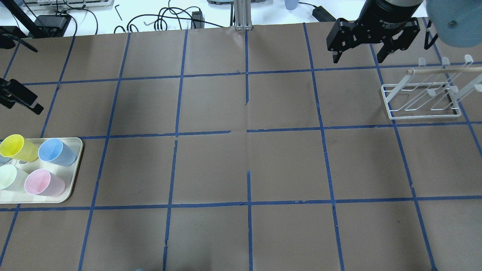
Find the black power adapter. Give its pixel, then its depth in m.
(319, 13), 1.163 m
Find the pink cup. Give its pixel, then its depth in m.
(41, 181), 0.810 m
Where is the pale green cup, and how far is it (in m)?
(12, 178), 0.791 m
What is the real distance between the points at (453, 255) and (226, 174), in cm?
65.7
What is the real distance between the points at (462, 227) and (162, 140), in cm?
92.8
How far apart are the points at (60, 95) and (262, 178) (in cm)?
81.5
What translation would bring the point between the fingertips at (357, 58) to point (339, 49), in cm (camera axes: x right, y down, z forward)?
-5.4, -0.5, -4.6
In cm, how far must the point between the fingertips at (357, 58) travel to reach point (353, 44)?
7.8
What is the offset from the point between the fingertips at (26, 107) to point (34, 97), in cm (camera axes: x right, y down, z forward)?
6.6, -1.6, -5.8
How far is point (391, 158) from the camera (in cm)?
82.3
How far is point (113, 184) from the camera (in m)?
0.83
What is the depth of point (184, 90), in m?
0.97
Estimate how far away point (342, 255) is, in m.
0.71
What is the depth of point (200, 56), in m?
1.03
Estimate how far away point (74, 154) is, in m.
0.86
